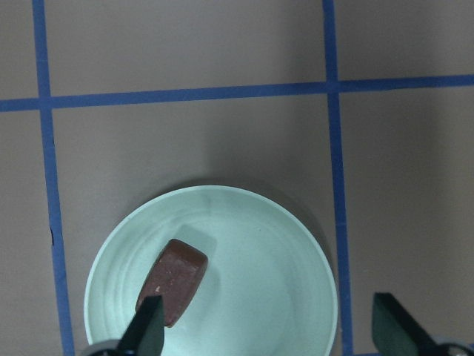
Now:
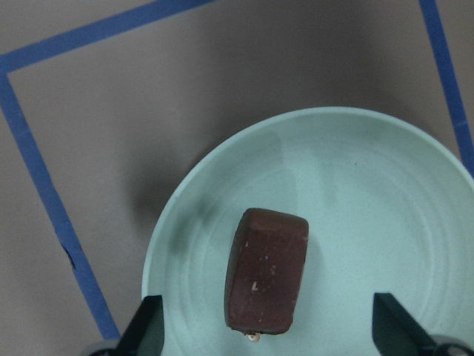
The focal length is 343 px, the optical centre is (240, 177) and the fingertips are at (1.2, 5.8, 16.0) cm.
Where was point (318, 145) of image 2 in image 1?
[236, 210]
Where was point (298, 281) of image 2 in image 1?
[189, 295]
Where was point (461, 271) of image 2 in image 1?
[314, 326]
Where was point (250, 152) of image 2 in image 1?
[188, 202]
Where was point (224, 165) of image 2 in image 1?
[168, 206]
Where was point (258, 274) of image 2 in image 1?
[162, 281]
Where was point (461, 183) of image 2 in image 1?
[322, 264]
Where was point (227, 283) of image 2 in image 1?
[143, 283]
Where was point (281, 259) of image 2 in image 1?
[180, 277]
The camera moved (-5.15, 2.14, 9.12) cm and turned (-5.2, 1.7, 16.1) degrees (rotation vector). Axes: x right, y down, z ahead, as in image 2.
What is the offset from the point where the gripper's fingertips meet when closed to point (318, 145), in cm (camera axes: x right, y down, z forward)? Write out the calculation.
Match in image 1: (236, 210)
Lens distortion: small
Corrected for the turn = (236, 210) rotated by (5.2, -1.7, -16.1) degrees = (231, 180)
Parallax in x = 231 - 318 = -87 px
Pixels from centre = 231 - 240 = -9 px
Depth = (focal length * move right - pixels from centre * move ahead) / parallax = (343 * (-5.15) - (-9) * 9.12) / (-87) = (-1766.45 - (-82.08)) / (-87) = -1684.37 / (-87) = 19.4 cm
Right of the camera = (x - centre x) * depth / focal length = (318 - 240) * 19.4 / 343 = 4.4 cm
Down from the camera = (y - centre y) * depth / focal length = (145 - 177) * 19.4 / 343 = -1.8 cm
From the fingertips = (right, down, depth) - fingertips = (4.4, -1.8, 19.4) - (1.2, 5.8, 16.0) = (3.2, -7.6, 3.4) cm
Between the fingers? no
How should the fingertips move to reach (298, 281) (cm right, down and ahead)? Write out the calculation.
Match in image 1: (189, 295)
Lens distortion: small
Corrected for the turn = (189, 295) rotated by (5.2, -1.7, -16.1) degrees = (210, 272)
Parallax in x = 210 - 298 = -88 px
Pixels from centre = 210 - 240 = -30 px
Depth = (focal length * move right - pixels from centre * move ahead) / parallax = (343 * (-5.15) - (-30) * 9.12) / (-88) = (-1766.45 - (-273.6)) / (-88) = -1492.85 / (-88) = 17.0 cm
Right of the camera = (x - centre x) * depth / focal length = (298 - 240) * 17.0 / 343 = 2.9 cm
Down from the camera = (y - centre y) * depth / focal length = (281 - 177) * 17.0 / 343 = 5.2 cm
From the fingertips = (right, down, depth) - fingertips = (2.9, 5.2, 17.0) - (1.2, 5.8, 16.0) = (1.7, -0.6, 1.0) cm
Between the fingers? maybe
